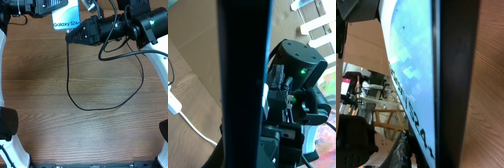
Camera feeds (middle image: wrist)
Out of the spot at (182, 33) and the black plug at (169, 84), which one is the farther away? The spot at (182, 33) is the farther one.
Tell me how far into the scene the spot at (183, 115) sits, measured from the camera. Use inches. The depth is 26.8 inches.
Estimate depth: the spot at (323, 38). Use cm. Roughly 94.7 centimeters from the viewpoint.
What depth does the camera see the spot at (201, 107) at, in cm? Estimated at 86.7 centimeters.
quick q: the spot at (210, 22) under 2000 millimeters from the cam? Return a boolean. true
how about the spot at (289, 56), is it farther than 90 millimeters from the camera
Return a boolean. true
